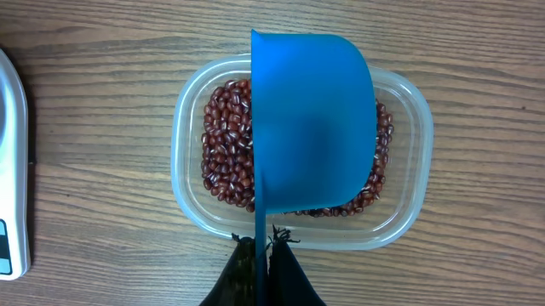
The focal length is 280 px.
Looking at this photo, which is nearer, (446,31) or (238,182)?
(238,182)

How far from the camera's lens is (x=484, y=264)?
9.98 inches

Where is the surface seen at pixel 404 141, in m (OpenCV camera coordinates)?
(0.090, -0.007, 0.183)

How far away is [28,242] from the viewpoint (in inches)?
10.00

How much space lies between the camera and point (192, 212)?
0.174 meters

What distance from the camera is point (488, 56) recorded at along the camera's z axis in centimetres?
23.0

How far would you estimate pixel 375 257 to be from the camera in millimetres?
253

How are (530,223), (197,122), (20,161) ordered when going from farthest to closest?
(530,223)
(20,161)
(197,122)

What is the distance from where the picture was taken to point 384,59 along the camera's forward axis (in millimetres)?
231

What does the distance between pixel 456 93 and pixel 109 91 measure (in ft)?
0.974

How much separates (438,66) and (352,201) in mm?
139

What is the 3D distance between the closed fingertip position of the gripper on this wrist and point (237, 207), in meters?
0.115

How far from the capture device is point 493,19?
226 millimetres

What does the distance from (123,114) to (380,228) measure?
8.77 inches

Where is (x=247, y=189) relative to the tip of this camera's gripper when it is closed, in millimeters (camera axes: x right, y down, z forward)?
(-16, -8, 101)

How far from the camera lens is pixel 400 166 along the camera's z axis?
18.9 centimetres

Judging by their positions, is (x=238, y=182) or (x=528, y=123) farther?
(x=528, y=123)

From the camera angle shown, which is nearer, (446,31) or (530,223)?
(446,31)

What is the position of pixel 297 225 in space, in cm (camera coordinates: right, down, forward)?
(2.0, 5.3, 20.0)

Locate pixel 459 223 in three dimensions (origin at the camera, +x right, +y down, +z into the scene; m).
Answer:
(0.172, 0.066, 0.249)

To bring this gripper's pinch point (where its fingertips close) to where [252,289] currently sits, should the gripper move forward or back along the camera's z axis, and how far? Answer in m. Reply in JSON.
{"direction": "back", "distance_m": 0.033}

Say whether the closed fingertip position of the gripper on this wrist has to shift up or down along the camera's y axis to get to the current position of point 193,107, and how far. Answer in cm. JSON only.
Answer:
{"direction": "up", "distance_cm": 6.2}

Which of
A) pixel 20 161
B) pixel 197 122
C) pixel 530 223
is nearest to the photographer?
pixel 197 122

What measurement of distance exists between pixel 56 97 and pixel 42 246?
0.139 m

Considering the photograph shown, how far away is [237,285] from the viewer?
0.203 ft

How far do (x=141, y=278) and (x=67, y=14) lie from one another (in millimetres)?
240

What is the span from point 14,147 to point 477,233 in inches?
15.95
